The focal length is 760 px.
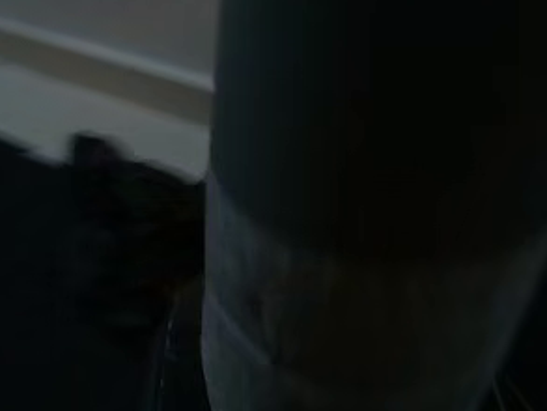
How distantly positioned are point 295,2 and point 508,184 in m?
0.019

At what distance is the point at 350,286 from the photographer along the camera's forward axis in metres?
0.056

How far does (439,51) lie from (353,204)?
1.2cm

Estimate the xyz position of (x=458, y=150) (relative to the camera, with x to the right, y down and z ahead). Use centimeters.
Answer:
(1.2, -0.4, 4.9)

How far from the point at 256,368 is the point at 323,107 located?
0.022 meters

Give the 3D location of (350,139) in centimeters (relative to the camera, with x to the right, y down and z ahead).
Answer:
(0.5, -0.4, 5.0)

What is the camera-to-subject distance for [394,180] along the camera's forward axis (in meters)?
0.051

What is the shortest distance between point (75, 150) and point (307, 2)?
2.933ft

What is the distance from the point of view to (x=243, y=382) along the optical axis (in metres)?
0.060

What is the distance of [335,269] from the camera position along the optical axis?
56 mm

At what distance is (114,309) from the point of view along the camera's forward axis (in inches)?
32.91

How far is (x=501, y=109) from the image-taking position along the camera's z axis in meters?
0.048

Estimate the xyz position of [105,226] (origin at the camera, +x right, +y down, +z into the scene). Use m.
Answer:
(-0.193, 0.024, 0.860)

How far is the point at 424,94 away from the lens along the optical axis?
1.87 inches

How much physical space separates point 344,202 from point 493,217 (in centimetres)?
1.0

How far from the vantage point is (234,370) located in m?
0.061

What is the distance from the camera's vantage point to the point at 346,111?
0.049 meters
